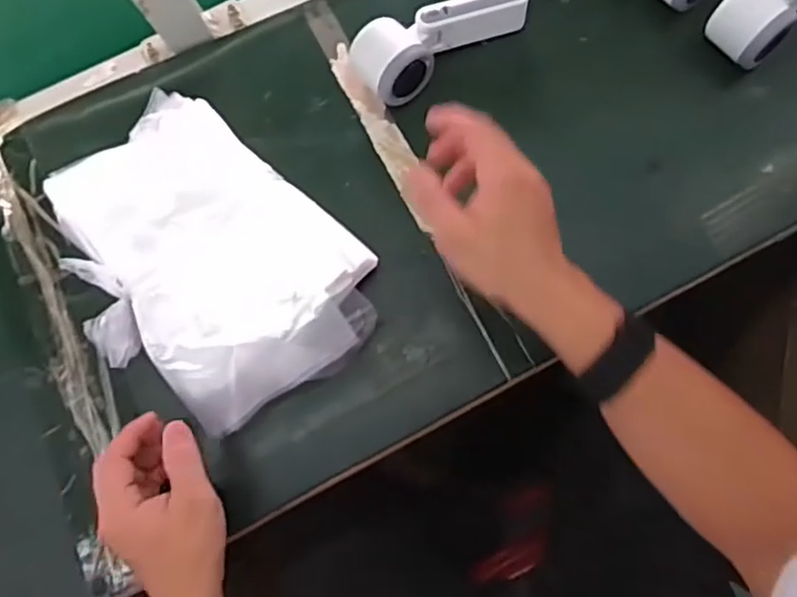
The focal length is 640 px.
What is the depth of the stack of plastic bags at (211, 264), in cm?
50.3
